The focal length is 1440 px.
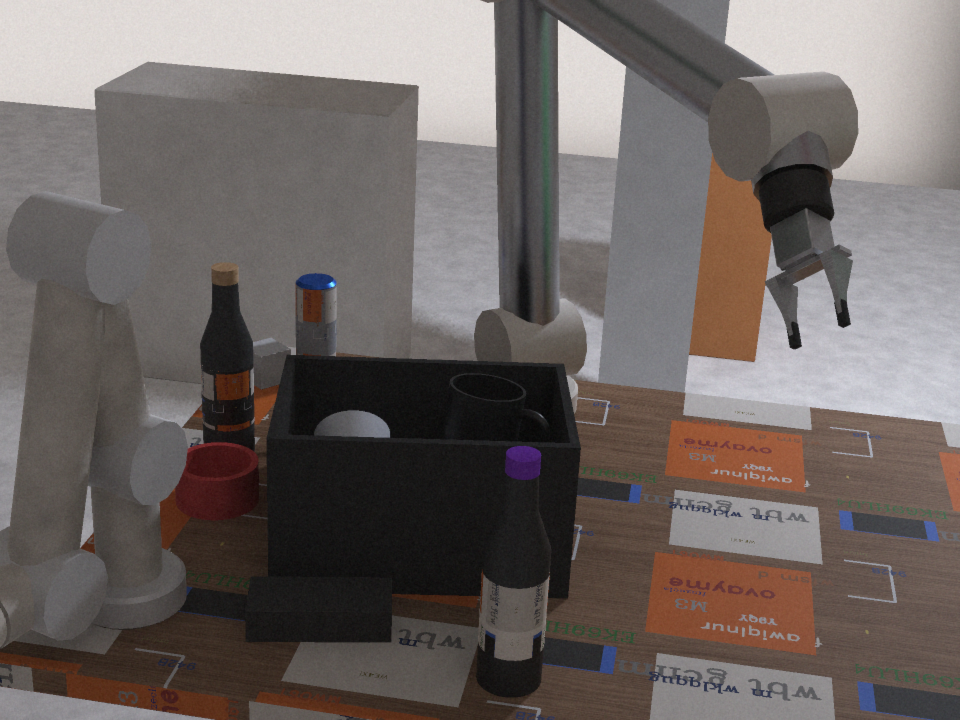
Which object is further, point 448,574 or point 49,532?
point 448,574

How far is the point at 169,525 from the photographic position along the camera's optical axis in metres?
1.54

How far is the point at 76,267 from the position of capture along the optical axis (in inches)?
46.26

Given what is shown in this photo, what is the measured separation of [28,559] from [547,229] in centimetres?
75.8

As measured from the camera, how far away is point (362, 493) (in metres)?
1.39

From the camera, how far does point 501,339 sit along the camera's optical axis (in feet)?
5.79

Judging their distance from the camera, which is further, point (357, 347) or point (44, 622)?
point (357, 347)

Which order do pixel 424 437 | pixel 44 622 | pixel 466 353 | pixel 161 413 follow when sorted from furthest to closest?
pixel 466 353 > pixel 161 413 > pixel 424 437 > pixel 44 622

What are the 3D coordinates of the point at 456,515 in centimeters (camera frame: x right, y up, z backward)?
(-2.3, -15.2, -140.3)

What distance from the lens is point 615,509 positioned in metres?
1.62

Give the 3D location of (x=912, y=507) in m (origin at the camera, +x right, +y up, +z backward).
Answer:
(0.498, -0.170, -1.654)

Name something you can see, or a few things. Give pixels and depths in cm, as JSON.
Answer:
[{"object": "bottle", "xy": [514, 584], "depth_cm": 124.4}, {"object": "block", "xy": [268, 362], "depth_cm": 185.4}]

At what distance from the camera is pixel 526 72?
168.4 centimetres

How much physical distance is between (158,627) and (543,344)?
62.0 cm

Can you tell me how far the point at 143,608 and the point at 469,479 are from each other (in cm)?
33.0

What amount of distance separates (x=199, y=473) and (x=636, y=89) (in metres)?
1.74

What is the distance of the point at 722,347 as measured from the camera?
13.309 ft

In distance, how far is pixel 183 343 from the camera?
3709 millimetres
